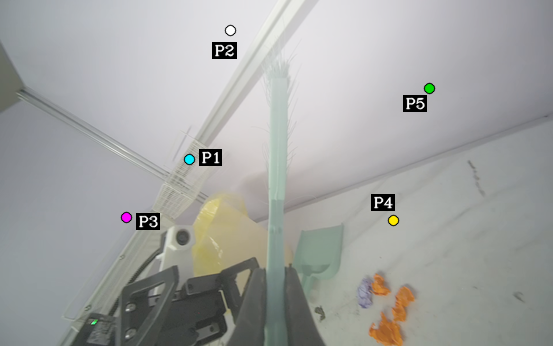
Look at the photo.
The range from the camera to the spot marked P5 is 32.7cm.
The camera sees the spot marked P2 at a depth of 34.5cm.
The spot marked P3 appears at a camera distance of 73.8cm.
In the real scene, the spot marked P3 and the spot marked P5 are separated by 96.8cm, point to point.
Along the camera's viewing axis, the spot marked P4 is 39.1cm out.
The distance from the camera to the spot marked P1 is 65.1cm.
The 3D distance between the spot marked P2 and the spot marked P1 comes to 42.1cm.
